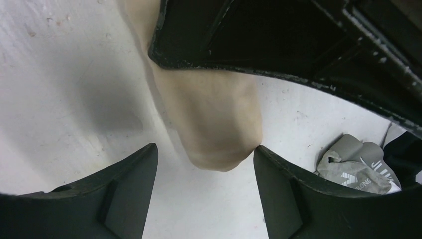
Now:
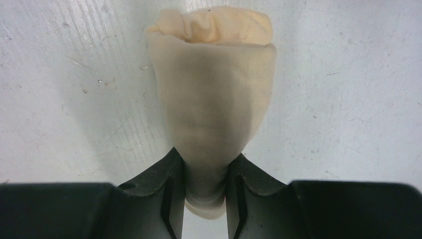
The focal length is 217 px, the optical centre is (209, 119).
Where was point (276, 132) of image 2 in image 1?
hidden
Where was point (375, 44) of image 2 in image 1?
out of view
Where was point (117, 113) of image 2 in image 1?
[78, 62]
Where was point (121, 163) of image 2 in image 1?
[91, 124]
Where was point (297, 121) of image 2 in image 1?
hidden
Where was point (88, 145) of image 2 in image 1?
[47, 105]
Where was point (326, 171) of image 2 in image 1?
[297, 111]
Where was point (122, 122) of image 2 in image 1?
[85, 72]
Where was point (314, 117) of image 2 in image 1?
hidden
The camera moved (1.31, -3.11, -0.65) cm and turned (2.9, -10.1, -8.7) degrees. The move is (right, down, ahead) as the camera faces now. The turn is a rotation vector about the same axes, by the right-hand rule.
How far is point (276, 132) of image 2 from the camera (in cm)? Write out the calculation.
Match in image 1: hidden, so can't triangulate
Depth: about 17.3 cm
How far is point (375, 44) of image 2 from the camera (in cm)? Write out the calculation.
Match in image 1: out of view, so can't triangulate
Depth: about 15.3 cm
